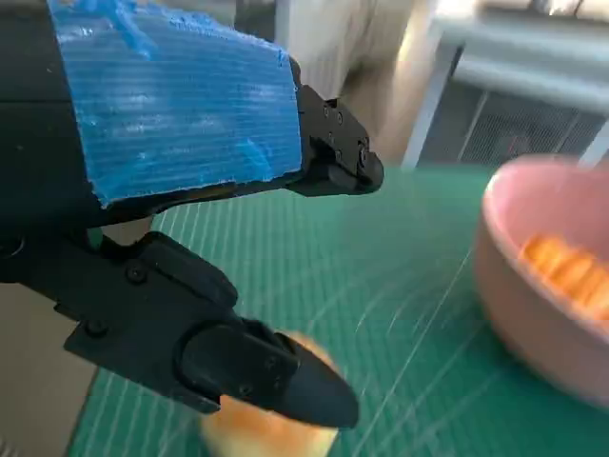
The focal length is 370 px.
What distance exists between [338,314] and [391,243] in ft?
0.314

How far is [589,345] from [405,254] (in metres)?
0.154

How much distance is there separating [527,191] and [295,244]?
19.2 cm

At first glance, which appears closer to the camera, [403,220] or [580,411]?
[580,411]

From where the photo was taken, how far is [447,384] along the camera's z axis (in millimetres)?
239

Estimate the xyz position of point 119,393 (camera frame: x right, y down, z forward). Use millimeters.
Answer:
(-106, 94, 214)

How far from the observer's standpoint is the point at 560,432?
224mm

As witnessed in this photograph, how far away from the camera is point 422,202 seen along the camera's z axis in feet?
1.250

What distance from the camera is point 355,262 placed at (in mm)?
311

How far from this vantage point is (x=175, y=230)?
0.315 meters

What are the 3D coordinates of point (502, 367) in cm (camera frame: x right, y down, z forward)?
(13.6, 9.3, 25.2)

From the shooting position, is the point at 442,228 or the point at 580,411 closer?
the point at 580,411

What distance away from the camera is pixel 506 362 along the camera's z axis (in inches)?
10.05

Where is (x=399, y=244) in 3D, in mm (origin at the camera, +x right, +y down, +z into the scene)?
(85, 12, 333)

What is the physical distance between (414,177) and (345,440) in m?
0.288

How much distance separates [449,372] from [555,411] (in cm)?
6.6

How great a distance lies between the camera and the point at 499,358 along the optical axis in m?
0.257

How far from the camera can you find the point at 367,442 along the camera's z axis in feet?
0.686

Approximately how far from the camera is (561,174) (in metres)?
0.301

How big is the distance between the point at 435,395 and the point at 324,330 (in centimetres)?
8.1

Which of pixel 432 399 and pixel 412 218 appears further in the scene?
pixel 412 218
